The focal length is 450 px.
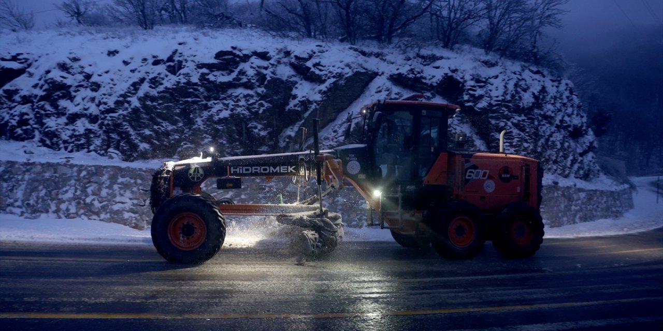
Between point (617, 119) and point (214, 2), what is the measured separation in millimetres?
37792

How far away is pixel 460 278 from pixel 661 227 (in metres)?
13.0

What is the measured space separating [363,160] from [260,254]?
271 centimetres

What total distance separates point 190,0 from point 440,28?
15718 mm

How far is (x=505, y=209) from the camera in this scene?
895 centimetres

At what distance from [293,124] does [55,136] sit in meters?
8.18

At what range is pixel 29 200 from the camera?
12914mm

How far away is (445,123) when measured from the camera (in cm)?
933

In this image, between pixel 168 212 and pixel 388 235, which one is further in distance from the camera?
pixel 388 235

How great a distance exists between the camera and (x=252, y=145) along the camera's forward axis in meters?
16.4

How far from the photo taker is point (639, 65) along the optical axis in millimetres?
45125

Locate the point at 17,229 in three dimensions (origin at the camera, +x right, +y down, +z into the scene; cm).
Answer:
(-736, 150, 1049)

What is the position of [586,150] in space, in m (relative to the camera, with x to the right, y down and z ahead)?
(11.48, -0.69, 20.20)

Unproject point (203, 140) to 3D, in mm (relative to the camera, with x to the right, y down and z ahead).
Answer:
(-4573, -900, 16047)

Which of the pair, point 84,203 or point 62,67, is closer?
point 84,203

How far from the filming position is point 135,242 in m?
9.37

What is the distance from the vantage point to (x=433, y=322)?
15.9 ft

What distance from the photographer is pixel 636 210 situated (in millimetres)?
20625

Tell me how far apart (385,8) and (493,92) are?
6980 mm

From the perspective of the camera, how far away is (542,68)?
72.3 feet

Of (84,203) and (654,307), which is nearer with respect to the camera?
(654,307)

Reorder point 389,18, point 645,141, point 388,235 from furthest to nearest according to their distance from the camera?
point 645,141 → point 389,18 → point 388,235

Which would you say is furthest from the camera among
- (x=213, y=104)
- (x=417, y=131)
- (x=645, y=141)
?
(x=645, y=141)
